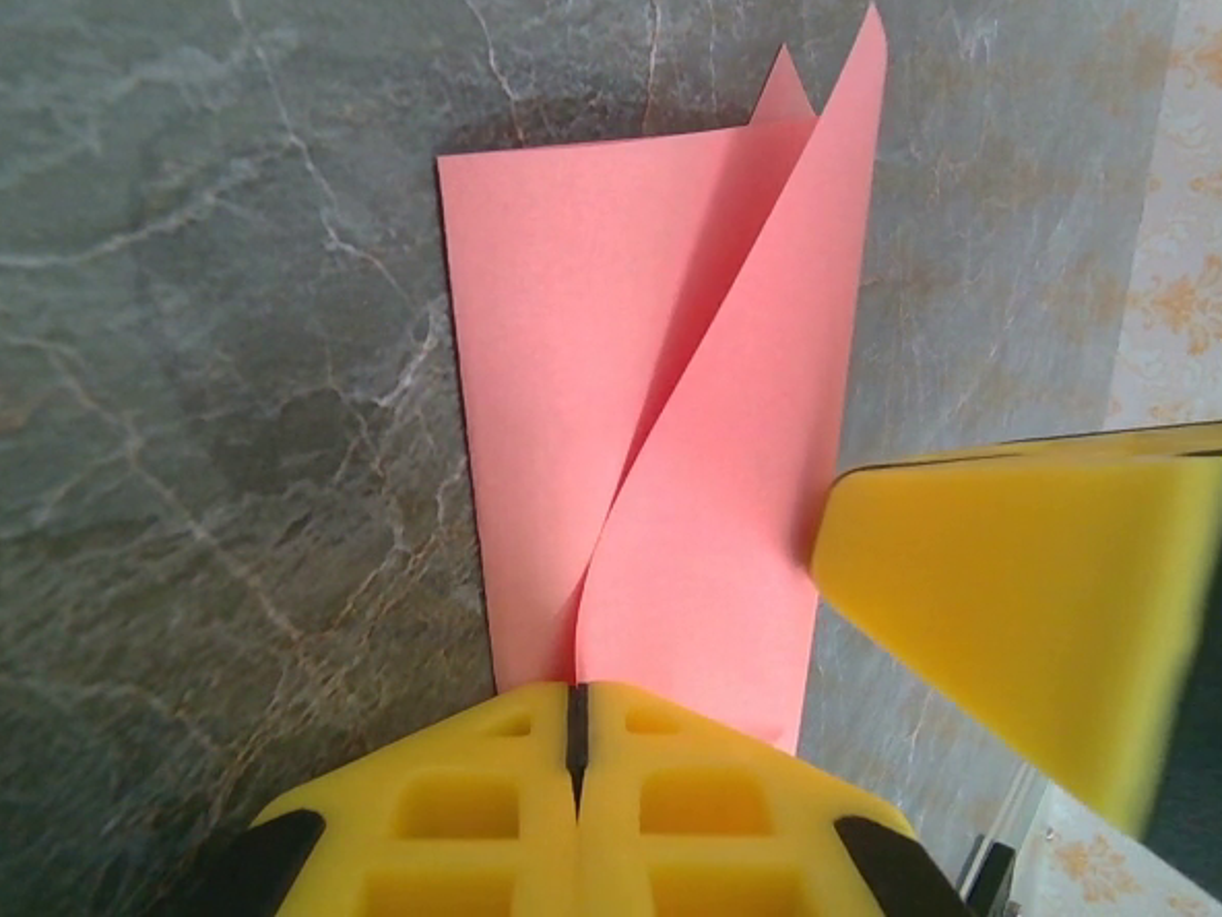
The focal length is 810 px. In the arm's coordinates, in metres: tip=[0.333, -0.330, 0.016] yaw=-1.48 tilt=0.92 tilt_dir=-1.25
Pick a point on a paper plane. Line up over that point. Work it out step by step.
Paper plane: pixel (659, 401)
Spot straight below the gripper: (544, 708)
Gap right in the picture ~ 0.017 m
Gap up in the picture ~ 0.035 m
Picture right, in the arm's axes = (cos(yaw), sin(yaw)) = (cos(-1.48), sin(-1.48)) = (0.091, -0.996)
Picture up, in the arm's axes = (-sin(yaw), cos(yaw)) = (0.996, 0.091)
Move = gap right * picture right + gap up * picture up = 0.017 * (0.091, -0.996) + 0.035 * (0.996, 0.091) = (0.036, -0.014) m
Target = tip + move = (0.333, -0.330) + (0.036, -0.014) = (0.369, -0.344) m
Length of the move = sqrt(0.036**2 + (-0.014)**2) = 0.039 m
Lined up before the move (within 0.02 m)? 0.039 >= 0.02, so no
